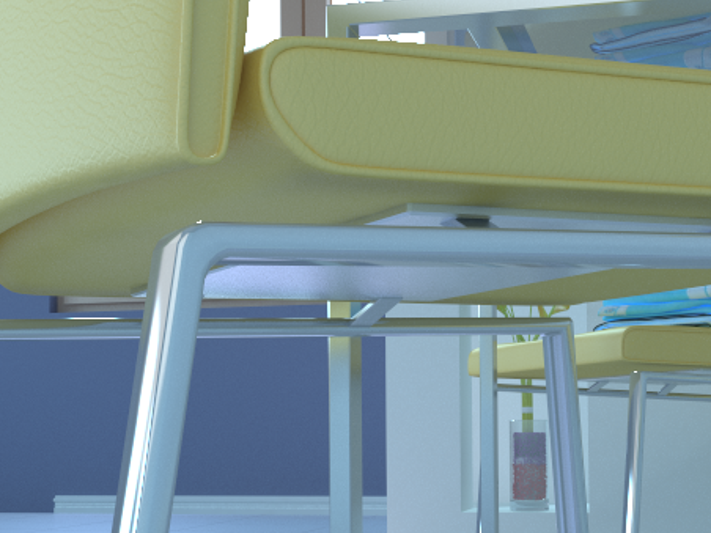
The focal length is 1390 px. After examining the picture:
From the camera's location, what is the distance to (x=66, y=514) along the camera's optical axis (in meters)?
4.77

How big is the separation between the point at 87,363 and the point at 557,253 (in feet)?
15.2

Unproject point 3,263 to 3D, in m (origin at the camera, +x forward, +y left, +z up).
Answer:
(0.66, 0.16, 0.00)

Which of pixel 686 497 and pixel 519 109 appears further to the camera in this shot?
pixel 686 497

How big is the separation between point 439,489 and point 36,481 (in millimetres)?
2900

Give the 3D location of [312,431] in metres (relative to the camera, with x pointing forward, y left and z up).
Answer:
(4.69, 0.15, -0.56)

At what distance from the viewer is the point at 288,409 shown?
15.5 ft

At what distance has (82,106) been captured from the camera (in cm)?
43

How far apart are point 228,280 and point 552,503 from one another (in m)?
2.06

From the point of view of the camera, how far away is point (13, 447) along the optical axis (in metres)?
4.97

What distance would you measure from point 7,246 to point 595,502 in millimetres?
1797

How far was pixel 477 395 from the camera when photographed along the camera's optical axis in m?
2.71

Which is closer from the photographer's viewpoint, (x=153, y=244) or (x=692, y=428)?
(x=153, y=244)

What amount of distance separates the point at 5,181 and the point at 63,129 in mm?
52

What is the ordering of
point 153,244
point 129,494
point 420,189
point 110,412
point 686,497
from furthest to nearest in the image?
point 110,412 → point 686,497 → point 153,244 → point 420,189 → point 129,494

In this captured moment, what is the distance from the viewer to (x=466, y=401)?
243cm

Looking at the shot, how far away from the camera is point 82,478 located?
16.0 ft

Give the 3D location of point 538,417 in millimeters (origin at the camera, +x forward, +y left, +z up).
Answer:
(2678, -354, -291)

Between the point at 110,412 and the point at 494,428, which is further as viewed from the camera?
the point at 110,412

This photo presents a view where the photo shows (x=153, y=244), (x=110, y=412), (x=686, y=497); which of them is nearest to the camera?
(x=153, y=244)

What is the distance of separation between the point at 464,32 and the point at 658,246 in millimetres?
710

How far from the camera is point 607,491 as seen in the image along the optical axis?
2.28 meters

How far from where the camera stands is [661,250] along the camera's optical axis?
1.47 feet
